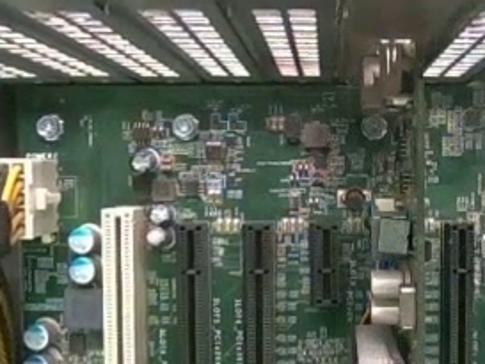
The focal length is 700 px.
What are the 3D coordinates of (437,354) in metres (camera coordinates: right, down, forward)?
(0.061, 0.054, 0.211)

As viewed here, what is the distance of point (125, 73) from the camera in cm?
20.4

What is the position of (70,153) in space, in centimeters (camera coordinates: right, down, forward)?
(-5.2, -0.9, 22.6)

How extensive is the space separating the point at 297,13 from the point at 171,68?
0.073m

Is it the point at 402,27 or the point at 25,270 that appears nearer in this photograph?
the point at 402,27

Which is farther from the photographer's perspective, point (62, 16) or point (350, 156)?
point (350, 156)

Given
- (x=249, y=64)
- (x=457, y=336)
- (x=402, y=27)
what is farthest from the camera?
(x=457, y=336)

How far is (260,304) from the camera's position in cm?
21.8

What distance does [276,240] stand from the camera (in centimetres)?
21.8

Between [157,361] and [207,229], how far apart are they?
0.146ft

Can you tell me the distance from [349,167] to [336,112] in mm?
17

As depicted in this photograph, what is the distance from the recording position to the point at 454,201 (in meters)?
0.212

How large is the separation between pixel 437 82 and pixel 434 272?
2.32 inches

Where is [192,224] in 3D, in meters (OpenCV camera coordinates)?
(-0.014, 0.013, 0.213)

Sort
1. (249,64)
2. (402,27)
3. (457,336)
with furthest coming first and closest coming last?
(457,336), (249,64), (402,27)

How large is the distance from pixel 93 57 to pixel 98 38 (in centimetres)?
2.3

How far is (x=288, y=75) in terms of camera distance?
7.98 inches

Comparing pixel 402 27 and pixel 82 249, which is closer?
pixel 402 27

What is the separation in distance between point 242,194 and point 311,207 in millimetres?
22

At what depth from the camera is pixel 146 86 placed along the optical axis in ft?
0.734

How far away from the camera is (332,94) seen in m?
0.216

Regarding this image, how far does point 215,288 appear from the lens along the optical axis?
0.724ft

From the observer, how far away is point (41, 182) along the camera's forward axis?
213mm
